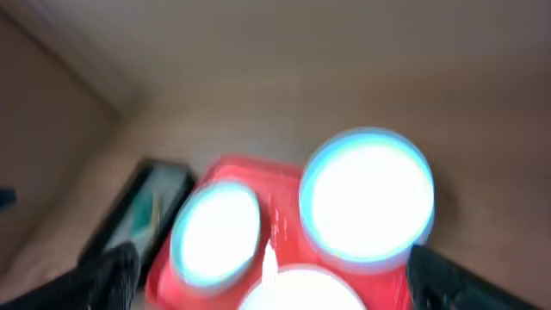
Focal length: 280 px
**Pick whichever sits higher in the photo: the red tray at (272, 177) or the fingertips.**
the red tray at (272, 177)

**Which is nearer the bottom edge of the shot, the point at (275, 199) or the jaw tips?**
the jaw tips

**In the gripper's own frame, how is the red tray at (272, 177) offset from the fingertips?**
left by 0.004 metres, down by 0.186 metres, forward by 0.384 metres

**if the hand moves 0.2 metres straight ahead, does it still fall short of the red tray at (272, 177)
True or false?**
true

